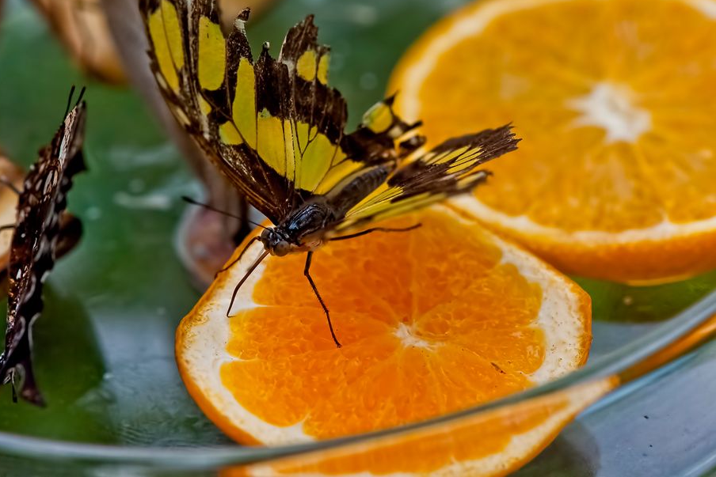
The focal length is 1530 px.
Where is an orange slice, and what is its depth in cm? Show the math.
Location: (388, 336)
Opposite edges: (179, 361), (588, 311)
Size in the image = sqrt((588 - 179)^2 + (361 - 311)^2) = 412 px
Physical size ≈ 7.2 cm
Distance = focal length * physical size / size in the image = 1530 * 7.2 / 412 = 26.7 cm
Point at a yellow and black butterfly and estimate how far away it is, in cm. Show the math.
Location: (295, 128)
Opposite edges: (139, 5), (418, 207)
Size in the image = sqrt((418 - 139)^2 + (207 - 5)^2) = 344 px
Physical size ≈ 6.2 cm
Distance = focal length * physical size / size in the image = 1530 * 6.2 / 344 = 27.6 cm
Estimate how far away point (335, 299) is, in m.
0.276
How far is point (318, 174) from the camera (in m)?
0.291
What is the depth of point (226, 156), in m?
0.271
